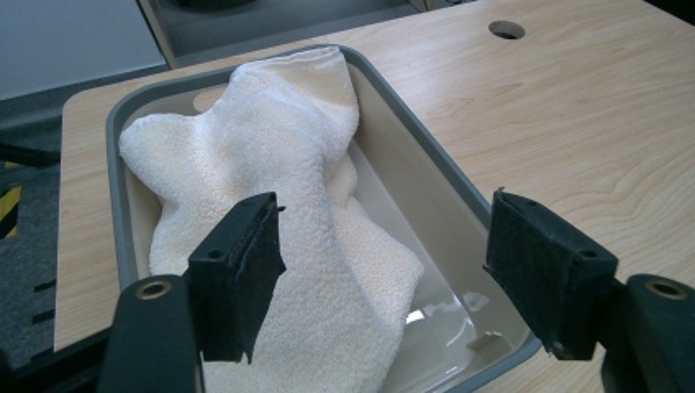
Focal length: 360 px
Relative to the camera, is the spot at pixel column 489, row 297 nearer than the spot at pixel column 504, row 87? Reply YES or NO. YES
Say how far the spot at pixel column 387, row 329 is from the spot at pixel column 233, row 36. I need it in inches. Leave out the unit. 64.9
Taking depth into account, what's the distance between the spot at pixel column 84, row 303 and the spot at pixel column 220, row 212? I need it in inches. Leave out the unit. 5.6
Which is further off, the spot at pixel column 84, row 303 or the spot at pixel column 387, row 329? spot at pixel column 84, row 303
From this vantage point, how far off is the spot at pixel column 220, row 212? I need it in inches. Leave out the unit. 8.3
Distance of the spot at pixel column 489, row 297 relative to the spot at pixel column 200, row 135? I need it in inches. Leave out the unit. 8.8
